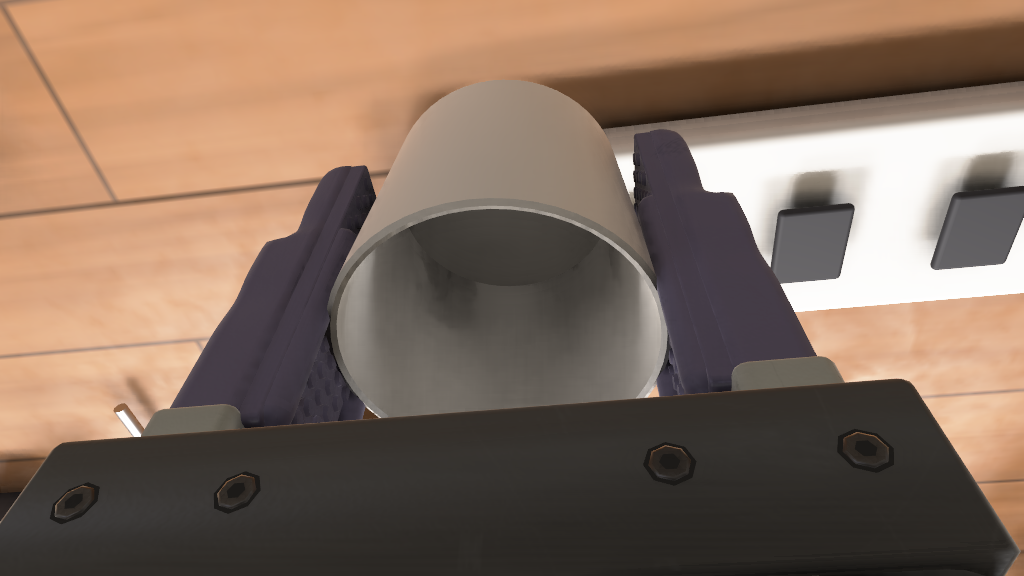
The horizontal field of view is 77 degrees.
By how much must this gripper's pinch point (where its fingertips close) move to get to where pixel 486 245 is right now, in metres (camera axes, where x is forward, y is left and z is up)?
(0.008, 0.005, -0.010)

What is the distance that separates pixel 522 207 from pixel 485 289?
0.073m

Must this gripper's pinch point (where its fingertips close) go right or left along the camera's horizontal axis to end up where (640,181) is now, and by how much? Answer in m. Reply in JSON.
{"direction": "right", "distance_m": 0.028}

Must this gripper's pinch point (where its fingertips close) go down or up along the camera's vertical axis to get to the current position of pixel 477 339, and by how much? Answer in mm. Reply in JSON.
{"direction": "down", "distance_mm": 33}

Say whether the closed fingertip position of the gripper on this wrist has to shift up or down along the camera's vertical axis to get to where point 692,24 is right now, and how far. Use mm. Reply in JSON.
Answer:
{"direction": "up", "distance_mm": 118}

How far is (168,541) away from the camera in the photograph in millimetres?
62

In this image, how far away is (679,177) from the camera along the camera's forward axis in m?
0.122

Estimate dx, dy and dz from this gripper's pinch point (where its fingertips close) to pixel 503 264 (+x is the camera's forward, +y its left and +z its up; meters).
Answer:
(0.012, 0.001, -0.014)

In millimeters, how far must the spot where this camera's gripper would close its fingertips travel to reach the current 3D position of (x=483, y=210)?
6

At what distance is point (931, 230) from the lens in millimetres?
368

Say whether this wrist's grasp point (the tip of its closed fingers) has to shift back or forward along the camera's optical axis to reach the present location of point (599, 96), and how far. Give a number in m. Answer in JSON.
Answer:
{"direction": "forward", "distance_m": 0.209}

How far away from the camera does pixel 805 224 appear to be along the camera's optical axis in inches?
13.76

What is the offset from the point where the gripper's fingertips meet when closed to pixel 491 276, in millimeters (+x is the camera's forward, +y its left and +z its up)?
(14, 4, -17)

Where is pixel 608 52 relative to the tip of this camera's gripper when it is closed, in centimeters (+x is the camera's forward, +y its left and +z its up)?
(19.4, -5.3, 10.7)

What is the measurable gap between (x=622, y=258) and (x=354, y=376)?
2.45 inches

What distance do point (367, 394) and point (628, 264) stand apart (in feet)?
0.196

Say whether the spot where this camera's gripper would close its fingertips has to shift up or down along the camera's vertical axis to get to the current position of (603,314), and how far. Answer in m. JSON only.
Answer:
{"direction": "down", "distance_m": 0.026}

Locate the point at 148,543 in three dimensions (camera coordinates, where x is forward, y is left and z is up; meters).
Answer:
(0.062, 0.035, -0.025)

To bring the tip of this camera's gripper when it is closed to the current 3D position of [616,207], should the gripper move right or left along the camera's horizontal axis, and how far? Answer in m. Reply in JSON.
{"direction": "right", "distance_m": 0.019}

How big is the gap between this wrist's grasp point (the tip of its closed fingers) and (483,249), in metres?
0.015
